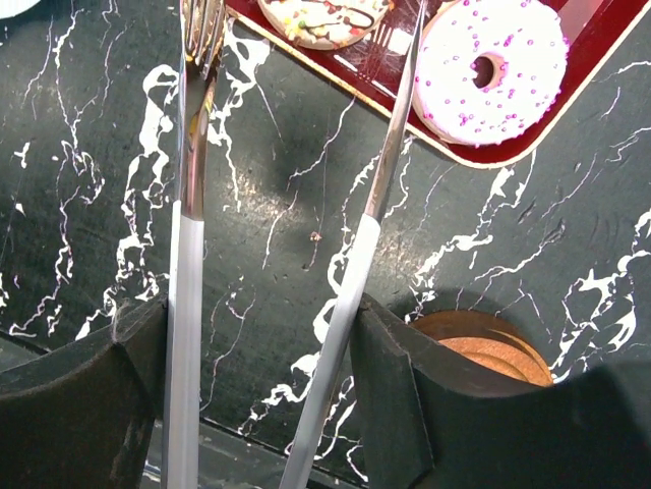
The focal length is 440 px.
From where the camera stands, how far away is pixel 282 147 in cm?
25.0

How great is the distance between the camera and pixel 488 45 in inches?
7.94

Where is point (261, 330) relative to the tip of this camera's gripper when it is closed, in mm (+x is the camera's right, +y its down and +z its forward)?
(-21, 38, 143)

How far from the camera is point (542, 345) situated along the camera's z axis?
293 mm

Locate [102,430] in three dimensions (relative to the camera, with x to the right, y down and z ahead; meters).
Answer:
(-0.041, 0.034, 0.077)

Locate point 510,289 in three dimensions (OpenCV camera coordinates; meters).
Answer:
(0.112, 0.028, 0.280)

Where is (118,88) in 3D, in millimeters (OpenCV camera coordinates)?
(-116, -88, 238)

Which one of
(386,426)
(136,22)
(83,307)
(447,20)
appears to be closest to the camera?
(386,426)

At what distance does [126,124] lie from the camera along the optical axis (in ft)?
0.80

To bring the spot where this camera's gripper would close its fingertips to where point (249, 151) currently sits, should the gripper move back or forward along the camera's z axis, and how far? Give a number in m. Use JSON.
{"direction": "forward", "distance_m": 0.103}

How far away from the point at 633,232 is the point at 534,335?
81 mm

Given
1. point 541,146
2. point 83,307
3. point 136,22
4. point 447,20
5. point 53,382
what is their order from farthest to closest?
1. point 83,307
2. point 541,146
3. point 136,22
4. point 447,20
5. point 53,382

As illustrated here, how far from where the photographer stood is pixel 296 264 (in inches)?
10.80

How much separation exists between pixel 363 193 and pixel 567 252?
0.12 meters

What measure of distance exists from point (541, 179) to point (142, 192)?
0.23 meters

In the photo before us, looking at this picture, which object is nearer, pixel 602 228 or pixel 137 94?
pixel 137 94

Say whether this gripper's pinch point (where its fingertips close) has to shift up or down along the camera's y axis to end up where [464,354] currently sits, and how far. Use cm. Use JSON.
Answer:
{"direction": "down", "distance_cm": 4.2}

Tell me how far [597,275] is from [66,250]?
330mm

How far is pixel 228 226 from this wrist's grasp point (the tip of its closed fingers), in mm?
128

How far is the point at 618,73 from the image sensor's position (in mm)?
238

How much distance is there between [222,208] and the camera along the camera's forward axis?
262 mm

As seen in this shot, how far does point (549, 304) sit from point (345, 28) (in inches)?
8.00

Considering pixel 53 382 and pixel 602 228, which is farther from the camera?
pixel 602 228

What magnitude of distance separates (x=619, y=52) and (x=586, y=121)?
35mm

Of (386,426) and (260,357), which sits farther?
(260,357)

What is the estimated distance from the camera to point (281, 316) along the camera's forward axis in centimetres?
28.7

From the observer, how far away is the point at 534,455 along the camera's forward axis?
0.154 feet
